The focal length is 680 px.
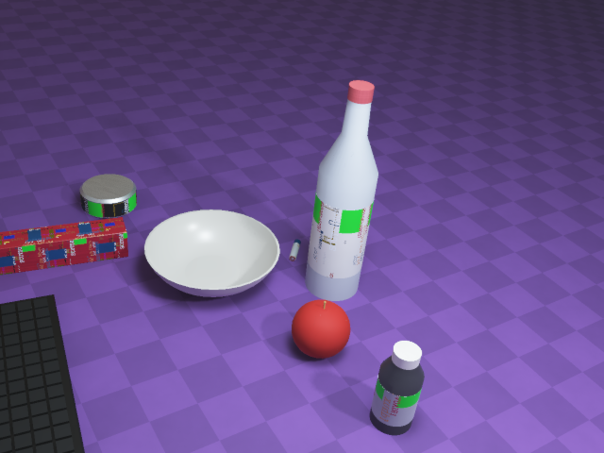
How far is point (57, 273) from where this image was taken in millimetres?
932

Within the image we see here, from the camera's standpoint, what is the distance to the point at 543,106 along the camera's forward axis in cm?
158.6

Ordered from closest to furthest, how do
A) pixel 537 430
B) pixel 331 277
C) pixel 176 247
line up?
pixel 537 430, pixel 331 277, pixel 176 247

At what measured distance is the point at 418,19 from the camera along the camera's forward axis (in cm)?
205.5

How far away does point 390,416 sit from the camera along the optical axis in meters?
0.742

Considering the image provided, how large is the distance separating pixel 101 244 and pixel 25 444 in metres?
0.327

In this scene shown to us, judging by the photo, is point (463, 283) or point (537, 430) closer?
point (537, 430)

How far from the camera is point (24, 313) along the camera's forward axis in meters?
0.837

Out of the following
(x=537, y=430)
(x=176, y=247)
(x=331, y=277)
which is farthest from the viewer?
(x=176, y=247)

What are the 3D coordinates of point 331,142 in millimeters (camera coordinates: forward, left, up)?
(1333, -58, 166)

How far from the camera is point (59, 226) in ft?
3.111

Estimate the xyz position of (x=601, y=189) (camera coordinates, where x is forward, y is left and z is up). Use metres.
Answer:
(1.279, -0.563, 0.070)

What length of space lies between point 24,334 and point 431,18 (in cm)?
164.9

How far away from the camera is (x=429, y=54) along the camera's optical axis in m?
1.807

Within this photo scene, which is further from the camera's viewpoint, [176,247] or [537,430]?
[176,247]

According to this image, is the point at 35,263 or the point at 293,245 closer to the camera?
the point at 35,263

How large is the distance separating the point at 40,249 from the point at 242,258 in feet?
0.905

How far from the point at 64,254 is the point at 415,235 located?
53.3 cm

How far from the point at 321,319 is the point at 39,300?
359 mm

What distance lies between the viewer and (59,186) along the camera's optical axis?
1111mm

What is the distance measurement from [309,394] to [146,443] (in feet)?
0.629

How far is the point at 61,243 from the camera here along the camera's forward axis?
0.923m

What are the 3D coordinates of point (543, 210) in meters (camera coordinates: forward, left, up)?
(1.193, -0.423, 0.027)
